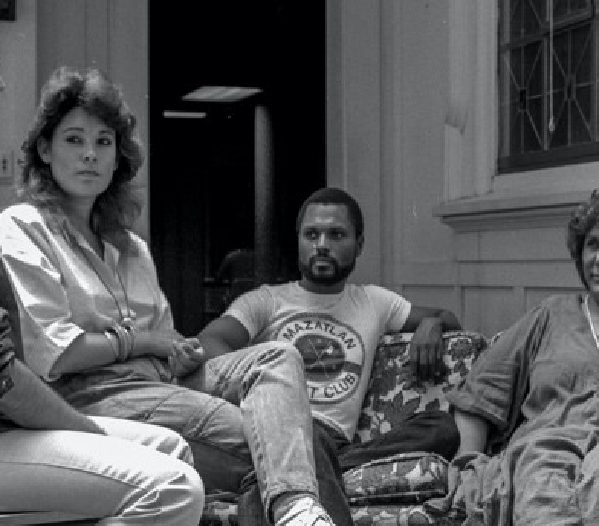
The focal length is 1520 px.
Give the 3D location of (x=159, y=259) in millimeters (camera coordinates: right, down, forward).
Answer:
(-604, -17, 6678)

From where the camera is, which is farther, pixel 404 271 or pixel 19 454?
pixel 404 271

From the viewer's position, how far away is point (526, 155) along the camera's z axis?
519 cm

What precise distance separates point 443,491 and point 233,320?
32.2 inches

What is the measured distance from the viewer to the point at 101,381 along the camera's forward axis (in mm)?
3209

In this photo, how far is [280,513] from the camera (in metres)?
3.05

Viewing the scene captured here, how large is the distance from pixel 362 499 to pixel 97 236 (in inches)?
36.8

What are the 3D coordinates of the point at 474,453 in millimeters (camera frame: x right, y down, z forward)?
(433, 471, 3758)

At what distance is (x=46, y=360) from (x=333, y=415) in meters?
1.14

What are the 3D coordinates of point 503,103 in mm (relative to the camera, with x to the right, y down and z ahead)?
(730, -572, 5412)

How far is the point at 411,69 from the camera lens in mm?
6247

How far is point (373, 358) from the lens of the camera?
13.8ft

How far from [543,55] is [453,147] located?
664mm

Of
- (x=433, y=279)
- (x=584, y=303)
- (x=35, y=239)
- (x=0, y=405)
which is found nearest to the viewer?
(x=0, y=405)

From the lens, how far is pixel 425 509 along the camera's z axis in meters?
3.60

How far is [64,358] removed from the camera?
3114mm

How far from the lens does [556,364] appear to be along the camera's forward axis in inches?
147

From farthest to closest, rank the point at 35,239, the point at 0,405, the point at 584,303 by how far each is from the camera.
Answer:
the point at 584,303
the point at 35,239
the point at 0,405

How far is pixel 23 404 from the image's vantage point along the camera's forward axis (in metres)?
2.49

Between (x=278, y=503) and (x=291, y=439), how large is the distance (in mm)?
160

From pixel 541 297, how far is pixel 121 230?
1.98m

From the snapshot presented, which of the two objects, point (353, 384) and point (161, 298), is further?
point (353, 384)

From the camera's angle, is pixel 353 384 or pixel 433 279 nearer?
pixel 353 384
